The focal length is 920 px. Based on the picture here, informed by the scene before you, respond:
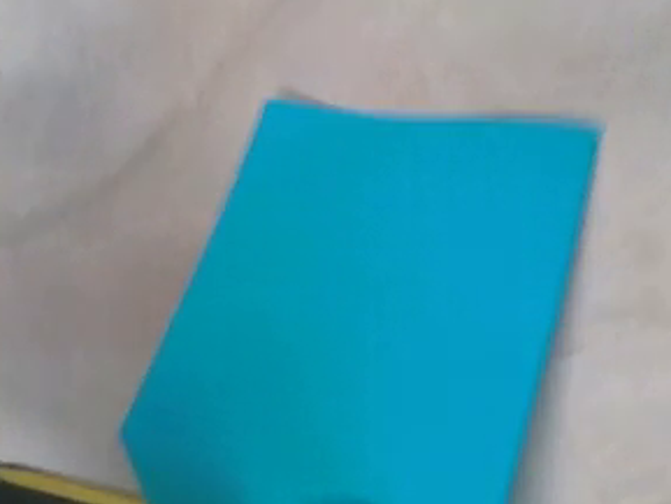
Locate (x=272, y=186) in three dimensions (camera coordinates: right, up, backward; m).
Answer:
(-0.018, 0.018, -0.259)

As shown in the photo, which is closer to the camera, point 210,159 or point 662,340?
point 662,340

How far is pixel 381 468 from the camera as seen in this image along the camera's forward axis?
221 millimetres

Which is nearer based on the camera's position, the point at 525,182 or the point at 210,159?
the point at 525,182

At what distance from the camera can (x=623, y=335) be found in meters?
0.19

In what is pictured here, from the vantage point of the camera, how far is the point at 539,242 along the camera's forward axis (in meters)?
0.21

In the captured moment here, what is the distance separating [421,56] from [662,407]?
0.10 meters

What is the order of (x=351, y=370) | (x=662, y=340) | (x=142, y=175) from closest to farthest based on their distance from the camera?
(x=662, y=340) < (x=351, y=370) < (x=142, y=175)

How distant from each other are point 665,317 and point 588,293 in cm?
1.7

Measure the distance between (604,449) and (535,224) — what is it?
0.170ft

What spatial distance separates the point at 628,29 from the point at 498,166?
1.56 inches

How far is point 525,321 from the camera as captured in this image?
8.12 inches

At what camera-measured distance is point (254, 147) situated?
0.27m

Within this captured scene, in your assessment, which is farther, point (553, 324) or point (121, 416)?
point (121, 416)

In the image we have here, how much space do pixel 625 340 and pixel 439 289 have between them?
0.152ft

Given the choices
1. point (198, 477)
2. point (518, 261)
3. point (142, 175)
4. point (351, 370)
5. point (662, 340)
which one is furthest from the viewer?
point (142, 175)

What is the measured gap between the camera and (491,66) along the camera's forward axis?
221 mm

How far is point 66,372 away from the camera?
315 millimetres

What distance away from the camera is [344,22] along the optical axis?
0.822ft

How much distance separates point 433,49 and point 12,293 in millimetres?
194

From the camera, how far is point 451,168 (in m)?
0.22

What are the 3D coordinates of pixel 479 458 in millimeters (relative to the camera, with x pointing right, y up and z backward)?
(33, -47, -207)

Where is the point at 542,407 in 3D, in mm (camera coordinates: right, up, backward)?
(46, -35, -203)
